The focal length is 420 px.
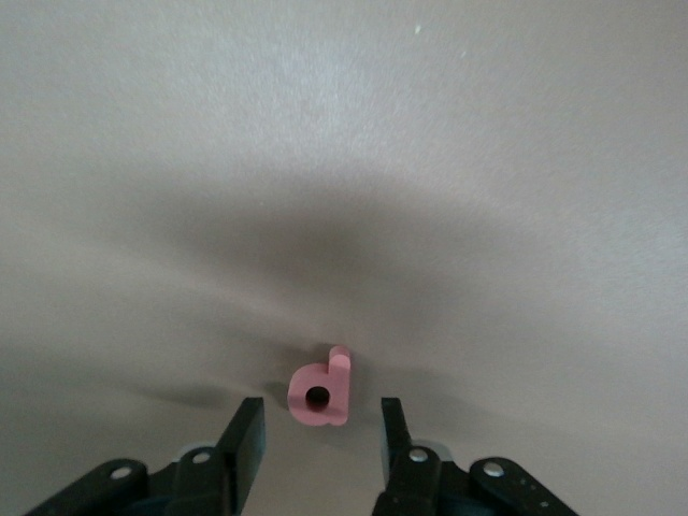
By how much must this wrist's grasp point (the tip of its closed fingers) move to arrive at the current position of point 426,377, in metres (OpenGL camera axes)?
(0.044, 0.013, -0.014)

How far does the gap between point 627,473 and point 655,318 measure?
0.079m

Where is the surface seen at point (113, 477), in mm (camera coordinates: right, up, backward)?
(-59, -54, -104)

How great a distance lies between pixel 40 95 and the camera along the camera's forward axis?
14.4cm

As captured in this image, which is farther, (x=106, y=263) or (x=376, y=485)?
(x=376, y=485)

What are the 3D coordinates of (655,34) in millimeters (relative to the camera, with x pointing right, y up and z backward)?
(113, 83, -152)

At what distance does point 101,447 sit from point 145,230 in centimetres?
9.8

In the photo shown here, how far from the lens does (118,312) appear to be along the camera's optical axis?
0.535 feet

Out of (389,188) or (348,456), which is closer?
(389,188)

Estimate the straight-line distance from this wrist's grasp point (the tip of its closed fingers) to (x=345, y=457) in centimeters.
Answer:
3.4

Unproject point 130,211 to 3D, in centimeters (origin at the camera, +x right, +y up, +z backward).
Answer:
(-8.1, 1.9, -15.5)

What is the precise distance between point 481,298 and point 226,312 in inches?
4.08

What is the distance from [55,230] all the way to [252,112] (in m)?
0.086

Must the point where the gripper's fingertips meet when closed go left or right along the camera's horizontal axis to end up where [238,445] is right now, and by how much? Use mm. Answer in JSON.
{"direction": "left", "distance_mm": 23}

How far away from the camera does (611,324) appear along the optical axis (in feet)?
0.584

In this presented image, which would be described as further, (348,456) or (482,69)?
(348,456)

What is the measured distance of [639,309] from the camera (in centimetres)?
17.7

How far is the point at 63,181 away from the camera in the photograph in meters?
0.151

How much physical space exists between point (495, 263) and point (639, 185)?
0.212 ft

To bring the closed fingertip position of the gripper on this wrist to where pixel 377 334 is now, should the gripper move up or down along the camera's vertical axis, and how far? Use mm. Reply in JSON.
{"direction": "up", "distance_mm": 32}

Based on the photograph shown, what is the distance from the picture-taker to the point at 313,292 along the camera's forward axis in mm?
166

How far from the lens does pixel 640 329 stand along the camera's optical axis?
180mm

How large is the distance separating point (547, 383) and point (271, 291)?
0.416ft

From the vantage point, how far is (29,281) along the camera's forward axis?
0.518 ft

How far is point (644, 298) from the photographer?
0.176 m
